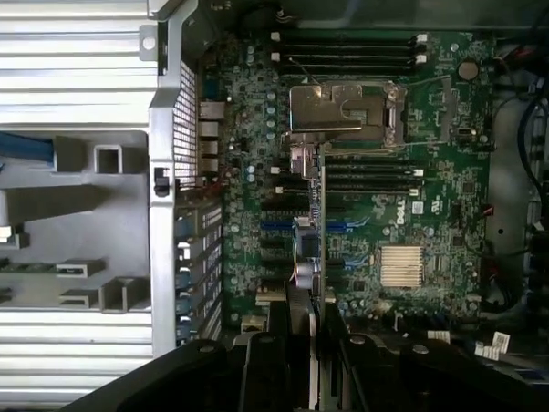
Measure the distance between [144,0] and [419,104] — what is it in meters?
0.32

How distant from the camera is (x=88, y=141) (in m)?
0.41

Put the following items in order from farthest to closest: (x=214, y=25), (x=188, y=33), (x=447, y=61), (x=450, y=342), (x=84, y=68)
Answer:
(x=84, y=68) > (x=447, y=61) > (x=450, y=342) > (x=214, y=25) > (x=188, y=33)

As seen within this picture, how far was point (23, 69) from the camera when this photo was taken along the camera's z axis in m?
0.41

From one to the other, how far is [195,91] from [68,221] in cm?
22.0

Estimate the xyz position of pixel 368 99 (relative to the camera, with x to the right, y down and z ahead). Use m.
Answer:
(0.098, -0.111, 0.372)

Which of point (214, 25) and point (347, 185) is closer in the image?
point (214, 25)

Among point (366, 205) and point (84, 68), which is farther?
point (84, 68)

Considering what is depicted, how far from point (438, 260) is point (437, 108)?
0.528ft

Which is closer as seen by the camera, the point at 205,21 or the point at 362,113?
the point at 205,21

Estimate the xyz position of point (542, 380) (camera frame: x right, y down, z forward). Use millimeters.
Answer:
(240, 157, 318)

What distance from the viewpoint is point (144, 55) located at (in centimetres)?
24.8

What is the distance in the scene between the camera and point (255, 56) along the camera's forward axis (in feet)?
1.23

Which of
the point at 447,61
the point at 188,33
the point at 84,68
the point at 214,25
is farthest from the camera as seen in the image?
the point at 84,68

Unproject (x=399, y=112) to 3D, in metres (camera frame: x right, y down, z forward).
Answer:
(0.128, -0.095, 0.364)

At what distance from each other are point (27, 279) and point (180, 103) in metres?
0.28

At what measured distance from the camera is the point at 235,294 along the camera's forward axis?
400 mm

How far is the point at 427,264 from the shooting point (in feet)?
1.27

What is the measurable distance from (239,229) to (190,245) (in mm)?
111

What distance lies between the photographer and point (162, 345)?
0.813 feet

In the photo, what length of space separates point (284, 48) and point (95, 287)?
344 millimetres

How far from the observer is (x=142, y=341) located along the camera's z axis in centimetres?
43.3

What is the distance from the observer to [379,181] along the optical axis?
1.236 ft
